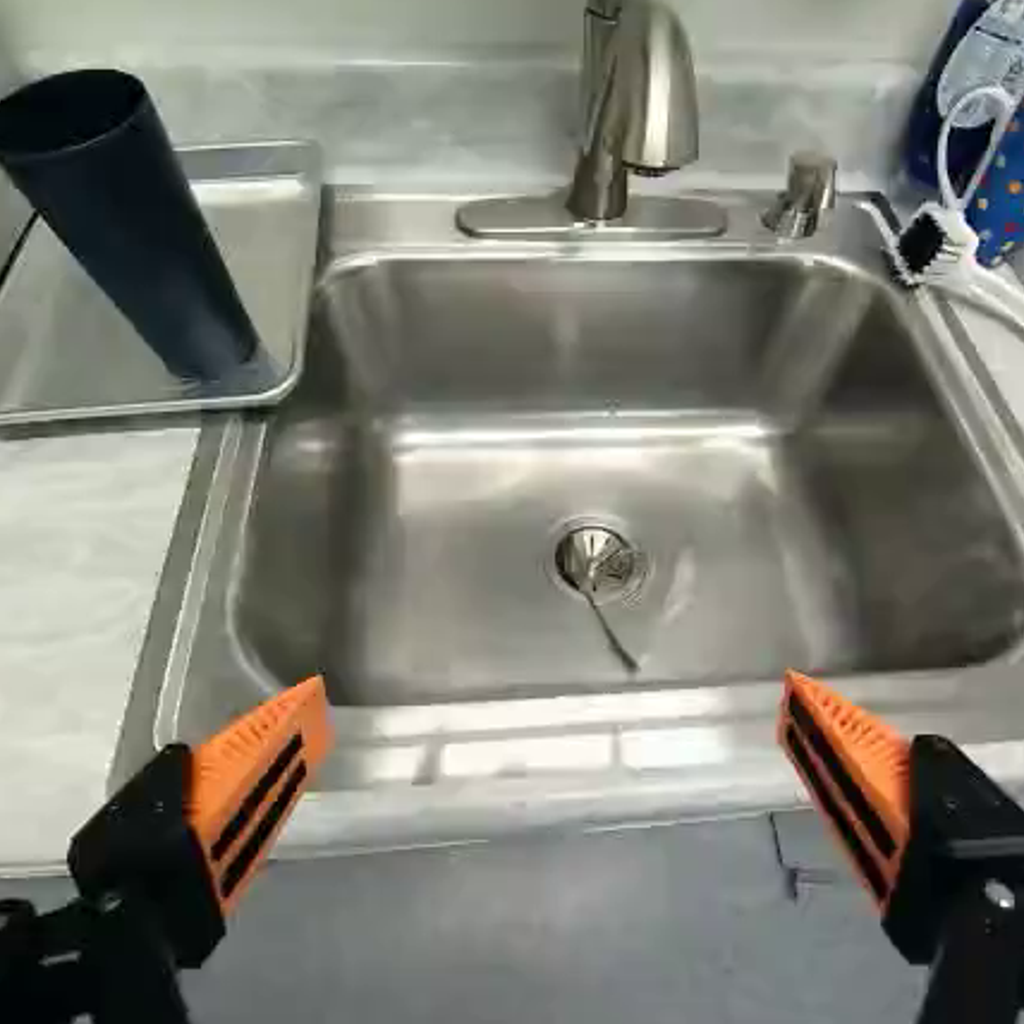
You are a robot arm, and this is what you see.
**Question:** Is the dark cup farther from the right or left edge of the photo?
**Answer:** right

**Question:** If the robot was trying to centre the dark cup, did its aim overshoot to the right?
**Answer:** yes

